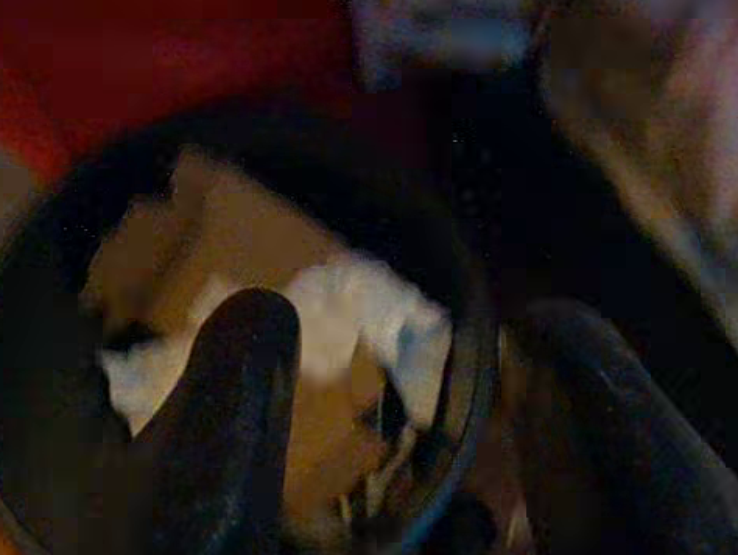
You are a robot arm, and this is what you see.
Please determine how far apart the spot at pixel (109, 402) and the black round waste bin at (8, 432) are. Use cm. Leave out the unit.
10.4

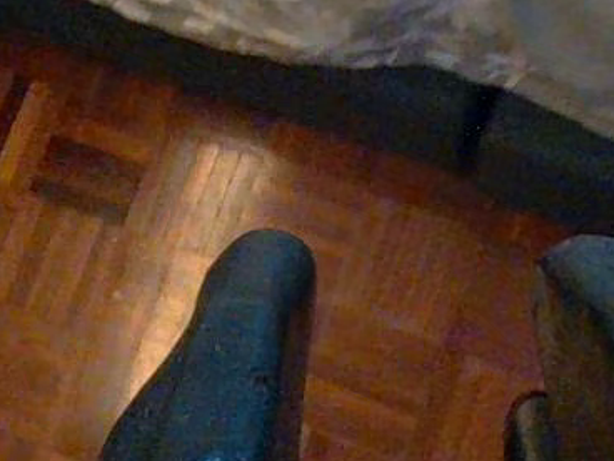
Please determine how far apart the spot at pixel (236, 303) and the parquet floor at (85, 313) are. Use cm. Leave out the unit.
71.3

